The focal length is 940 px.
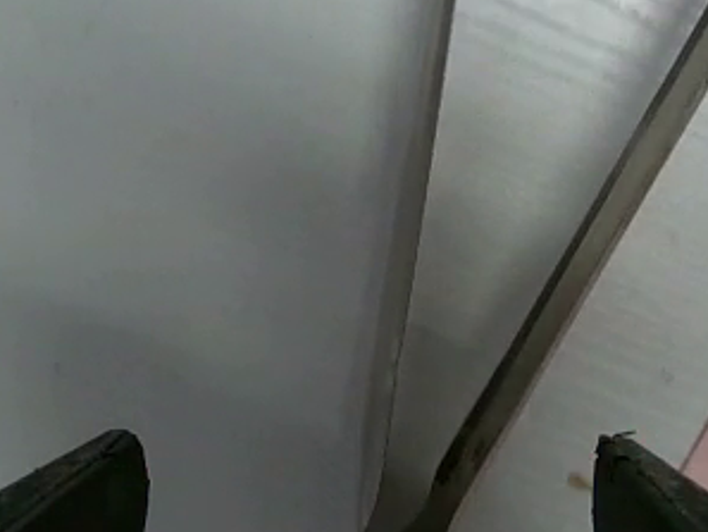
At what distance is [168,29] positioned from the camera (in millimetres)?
183

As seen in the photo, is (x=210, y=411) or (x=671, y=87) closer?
(x=671, y=87)

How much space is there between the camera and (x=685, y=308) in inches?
7.46

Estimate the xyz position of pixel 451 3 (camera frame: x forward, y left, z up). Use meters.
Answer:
(0.178, -0.018, 0.048)

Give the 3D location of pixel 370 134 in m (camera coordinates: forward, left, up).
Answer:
(0.185, -0.003, 0.025)

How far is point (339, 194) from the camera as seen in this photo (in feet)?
0.618

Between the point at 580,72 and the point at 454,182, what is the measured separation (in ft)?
0.103

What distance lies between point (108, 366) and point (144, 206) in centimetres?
3.6

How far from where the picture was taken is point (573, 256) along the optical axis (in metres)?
0.187

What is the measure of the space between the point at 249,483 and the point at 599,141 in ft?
0.341

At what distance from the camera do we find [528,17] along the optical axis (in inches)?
7.00

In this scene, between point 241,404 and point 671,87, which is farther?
point 241,404

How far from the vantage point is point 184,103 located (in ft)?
0.611

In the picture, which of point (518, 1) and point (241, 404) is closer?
point (518, 1)

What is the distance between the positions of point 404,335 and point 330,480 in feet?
0.124

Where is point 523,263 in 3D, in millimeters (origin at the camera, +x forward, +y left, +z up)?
(189, -34, 0)

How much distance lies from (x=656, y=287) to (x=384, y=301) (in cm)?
5.6

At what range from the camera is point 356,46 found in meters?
0.181

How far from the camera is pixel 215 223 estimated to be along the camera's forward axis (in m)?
0.192

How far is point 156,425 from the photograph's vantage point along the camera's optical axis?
20.4 centimetres

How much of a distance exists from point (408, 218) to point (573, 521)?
0.078 m
